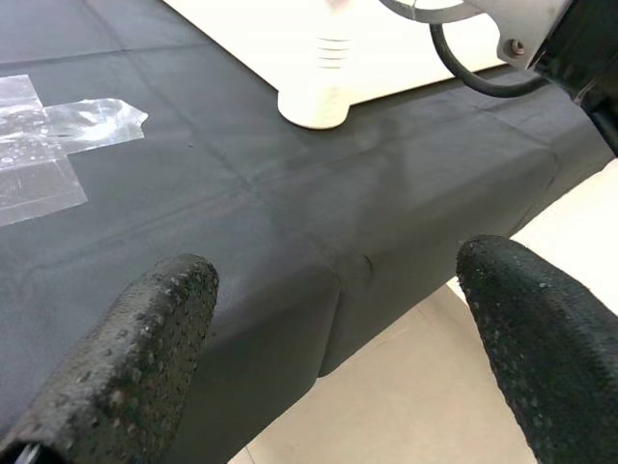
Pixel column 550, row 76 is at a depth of 16 cm.
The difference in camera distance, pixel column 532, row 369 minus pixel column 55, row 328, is -8 cm.
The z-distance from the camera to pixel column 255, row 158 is 24 cm.
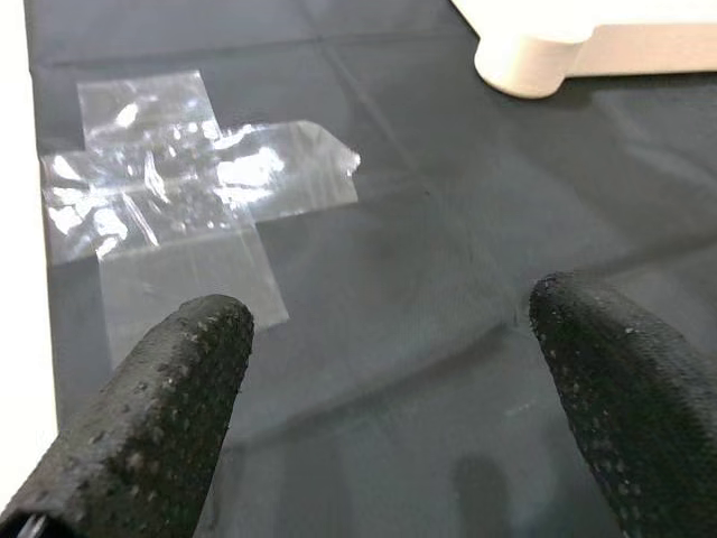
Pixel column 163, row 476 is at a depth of 6 cm.
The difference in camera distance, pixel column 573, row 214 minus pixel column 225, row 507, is 9 cm.
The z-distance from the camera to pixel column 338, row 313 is 16 cm.
